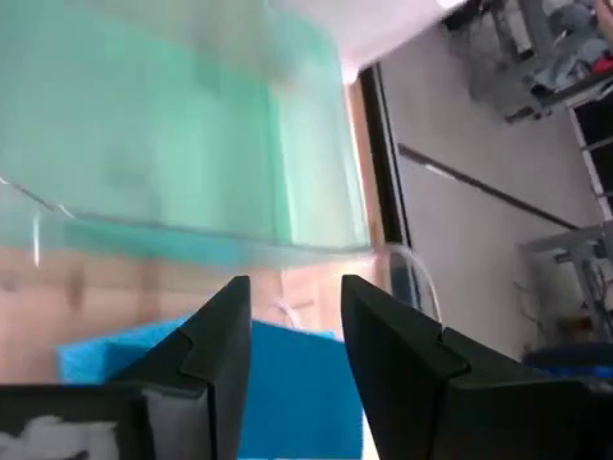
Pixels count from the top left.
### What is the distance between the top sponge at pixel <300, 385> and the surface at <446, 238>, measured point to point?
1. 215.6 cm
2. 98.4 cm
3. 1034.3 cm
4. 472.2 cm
1. 215.6 cm

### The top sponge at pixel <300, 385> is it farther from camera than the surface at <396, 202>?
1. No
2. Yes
1. No

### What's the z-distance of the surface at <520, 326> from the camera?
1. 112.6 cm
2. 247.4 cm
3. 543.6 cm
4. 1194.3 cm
2. 247.4 cm

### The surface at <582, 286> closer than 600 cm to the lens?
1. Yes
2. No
1. Yes

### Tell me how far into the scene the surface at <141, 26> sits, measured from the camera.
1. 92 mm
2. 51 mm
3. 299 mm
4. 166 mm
3. 299 mm

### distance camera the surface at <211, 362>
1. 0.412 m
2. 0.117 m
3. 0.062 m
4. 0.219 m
3. 0.062 m

